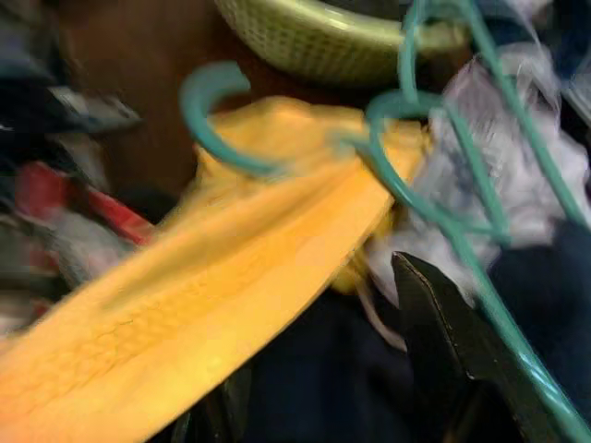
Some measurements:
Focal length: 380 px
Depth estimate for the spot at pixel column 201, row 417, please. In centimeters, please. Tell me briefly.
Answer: Roughly 7.0 cm from the viewpoint.
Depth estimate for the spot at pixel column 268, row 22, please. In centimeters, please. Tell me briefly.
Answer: Roughly 25.3 cm from the viewpoint.
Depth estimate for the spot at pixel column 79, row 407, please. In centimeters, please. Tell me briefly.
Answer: Roughly 6.8 cm from the viewpoint.
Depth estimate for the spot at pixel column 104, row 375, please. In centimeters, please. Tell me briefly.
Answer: Roughly 7.2 cm from the viewpoint.
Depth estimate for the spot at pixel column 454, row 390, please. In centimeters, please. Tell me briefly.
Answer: Roughly 6.8 cm from the viewpoint.
